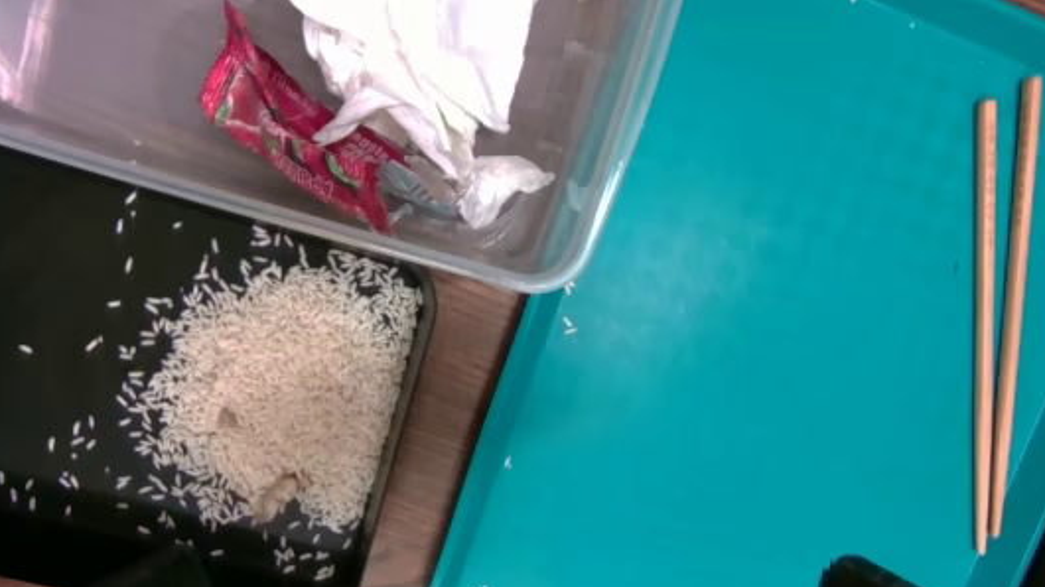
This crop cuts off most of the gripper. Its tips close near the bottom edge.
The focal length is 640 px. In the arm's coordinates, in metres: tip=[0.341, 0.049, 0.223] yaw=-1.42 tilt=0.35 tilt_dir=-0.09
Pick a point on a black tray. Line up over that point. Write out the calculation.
Black tray: at (4, 217)
Going straight down, the gripper lands at: (478, 370)
Error right in the image ≈ -0.220 m
Error up in the image ≈ 0.072 m
Image right, in the arm's axes = (cos(yaw), sin(yaw)) = (cos(-1.42), sin(-1.42)) = (0.150, -0.989)
Image up, in the arm's axes = (-sin(yaw), cos(yaw)) = (0.989, 0.150)
Move = error right * image right + error up * image up = -0.220 * (0.150, -0.989) + 0.072 * (0.989, 0.150) = (0.038, 0.228) m
New position = tip + move = (0.341, 0.049) + (0.038, 0.228) = (0.379, 0.277) m
Distance to move = sqrt(0.038^2 + 0.228^2) = 0.231 m
Lined up before moving (within 0.02 m)? 0.231 >= 0.02, so no
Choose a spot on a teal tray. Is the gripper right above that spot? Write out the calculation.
Teal tray: at (726, 434)
Going straight down, the gripper lands at: (478, 370)
Error right in the image ≈ 0.129 m
Error up in the image ≈ -0.034 m
Image right, in the arm's axes = (cos(yaw), sin(yaw)) = (cos(-1.42), sin(-1.42)) = (0.150, -0.989)
Image up, in the arm's axes = (-sin(yaw), cos(yaw)) = (0.989, 0.150)
Move = error right * image right + error up * image up = 0.129 * (0.150, -0.989) + (-0.034) * (0.989, 0.150) = (-0.014, -0.133) m
New position = tip + move = (0.341, 0.049) + (-0.014, -0.133) = (0.327, -0.084) m
Distance to move = sqrt((-0.014)^2 + (-0.133)^2) = 0.134 m
Lined up (within 0.02 m)? 0.134 >= 0.02, so no
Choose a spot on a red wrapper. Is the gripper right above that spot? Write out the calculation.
Red wrapper: at (259, 105)
Going straight down, the gripper lands at: (478, 370)
Error right in the image ≈ -0.088 m
Error up in the image ≈ 0.113 m
Image right, in the arm's axes = (cos(yaw), sin(yaw)) = (cos(-1.42), sin(-1.42)) = (0.150, -0.989)
Image up, in the arm's axes = (-sin(yaw), cos(yaw)) = (0.989, 0.150)
Move = error right * image right + error up * image up = -0.088 * (0.150, -0.989) + 0.113 * (0.989, 0.150) = (0.099, 0.104) m
New position = tip + move = (0.341, 0.049) + (0.099, 0.104) = (0.440, 0.153) m
Distance to move = sqrt(0.099^2 + 0.104^2) = 0.144 m
Lined up (within 0.02 m)? 0.144 >= 0.02, so no
